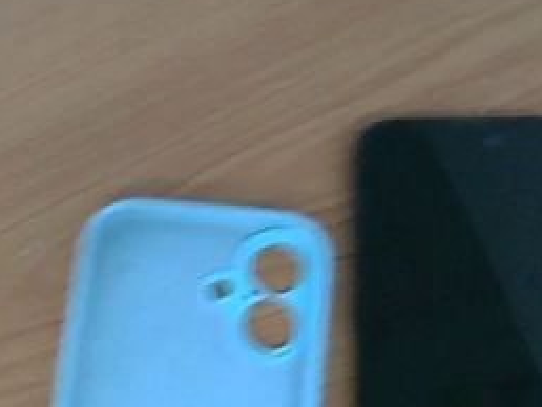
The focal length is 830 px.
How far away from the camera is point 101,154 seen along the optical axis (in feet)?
0.886

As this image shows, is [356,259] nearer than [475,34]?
Yes

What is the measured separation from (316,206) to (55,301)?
0.088 m

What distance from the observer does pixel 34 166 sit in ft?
0.882

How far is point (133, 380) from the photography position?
0.246m

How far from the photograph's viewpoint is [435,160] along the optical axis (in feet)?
0.872

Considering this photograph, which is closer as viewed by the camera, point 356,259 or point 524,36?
point 356,259

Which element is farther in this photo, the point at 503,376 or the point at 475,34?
the point at 475,34

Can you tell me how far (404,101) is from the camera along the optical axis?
0.275 meters

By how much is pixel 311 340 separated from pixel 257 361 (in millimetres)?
18

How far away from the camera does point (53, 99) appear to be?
10.87 inches

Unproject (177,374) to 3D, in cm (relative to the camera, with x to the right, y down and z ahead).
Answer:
(-2.9, 5.2, 24.7)

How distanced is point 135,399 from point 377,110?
12.1 cm

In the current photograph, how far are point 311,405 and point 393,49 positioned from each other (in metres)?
0.120

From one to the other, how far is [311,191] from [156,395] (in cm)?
8.1

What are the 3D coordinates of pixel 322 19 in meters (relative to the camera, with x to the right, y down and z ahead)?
(0.016, -0.061, 0.284)

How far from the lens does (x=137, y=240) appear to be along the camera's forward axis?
0.259m

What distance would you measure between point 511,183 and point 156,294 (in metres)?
0.115

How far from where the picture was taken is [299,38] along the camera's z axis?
0.282 m

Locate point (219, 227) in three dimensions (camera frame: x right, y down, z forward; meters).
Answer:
(-0.017, 0.008, 0.260)

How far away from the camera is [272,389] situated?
0.246 meters
